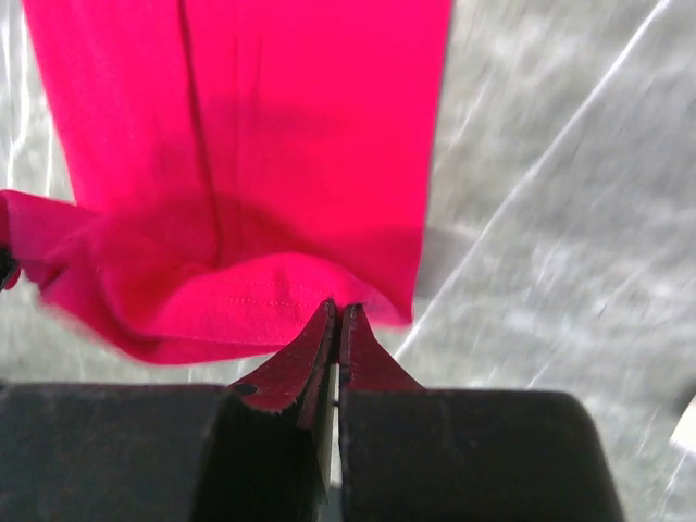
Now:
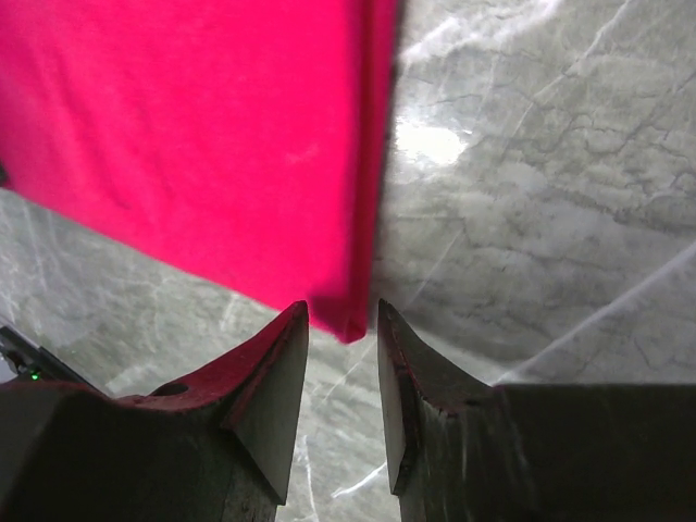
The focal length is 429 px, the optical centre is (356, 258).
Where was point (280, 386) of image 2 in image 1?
on the gripper
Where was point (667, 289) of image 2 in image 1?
[616, 79]
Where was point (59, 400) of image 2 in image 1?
on the gripper
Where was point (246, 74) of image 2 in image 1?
out of view
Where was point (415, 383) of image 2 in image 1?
on the gripper
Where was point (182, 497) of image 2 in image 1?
on the gripper
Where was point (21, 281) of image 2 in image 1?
out of view
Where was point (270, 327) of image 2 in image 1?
on the gripper
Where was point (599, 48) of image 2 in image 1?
out of view
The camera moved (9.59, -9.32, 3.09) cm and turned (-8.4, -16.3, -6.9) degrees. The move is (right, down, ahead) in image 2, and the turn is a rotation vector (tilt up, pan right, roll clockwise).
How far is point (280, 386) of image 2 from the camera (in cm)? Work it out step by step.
Match in image 1: it moves with the camera, so can't triangulate
Estimated depth ≈ 10.5 cm
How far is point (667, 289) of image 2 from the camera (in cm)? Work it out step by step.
Match in image 1: (616, 79)
Lens distortion: small
Corrected for the turn = (616, 79) rotated by (8.4, 16.3, 6.9) degrees = (897, -12)
Disparity in y = -12 − 289 = -301 px
Pixels from centre = -12 − 258 = -270 px
Depth = (focal length × move down − pixels from centre × move ahead) ÷ disparity = (429 × (-9.32) − (-270) × 3.09) ÷ (-301) = (-3998.28 − (-834.3)) ÷ (-301) = -3163.98 ÷ (-301) = 10.5 cm
